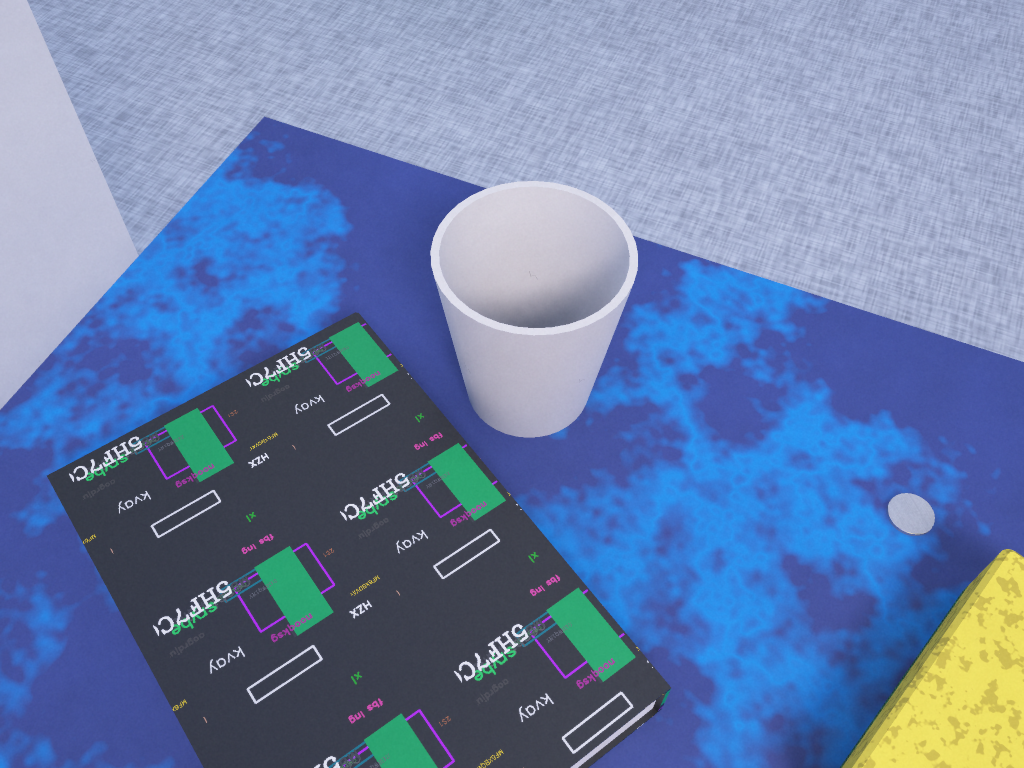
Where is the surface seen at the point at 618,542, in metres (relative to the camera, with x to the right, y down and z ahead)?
(0.041, 0.060, 0.373)

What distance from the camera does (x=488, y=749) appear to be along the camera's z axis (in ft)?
1.000

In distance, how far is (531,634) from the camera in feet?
1.070

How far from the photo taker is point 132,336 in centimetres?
42.7

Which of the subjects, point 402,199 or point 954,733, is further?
point 402,199

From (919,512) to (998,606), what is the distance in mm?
64

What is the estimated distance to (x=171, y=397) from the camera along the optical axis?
408 millimetres

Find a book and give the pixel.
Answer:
(348, 579)

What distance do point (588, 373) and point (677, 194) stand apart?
1082 mm

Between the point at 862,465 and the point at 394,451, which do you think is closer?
the point at 394,451

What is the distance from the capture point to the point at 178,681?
316 millimetres

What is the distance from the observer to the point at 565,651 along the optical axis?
0.323m

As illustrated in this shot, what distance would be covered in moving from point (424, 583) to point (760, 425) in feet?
0.519

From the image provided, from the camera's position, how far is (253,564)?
339 millimetres

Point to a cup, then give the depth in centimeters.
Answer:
(532, 283), 40.2 centimeters

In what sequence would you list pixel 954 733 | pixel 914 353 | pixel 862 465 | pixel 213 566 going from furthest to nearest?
1. pixel 914 353
2. pixel 862 465
3. pixel 213 566
4. pixel 954 733

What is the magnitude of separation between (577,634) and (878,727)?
9.7cm

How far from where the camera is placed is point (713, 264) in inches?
17.94

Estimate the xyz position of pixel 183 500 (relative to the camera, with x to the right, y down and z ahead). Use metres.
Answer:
(-0.119, 0.042, 0.353)
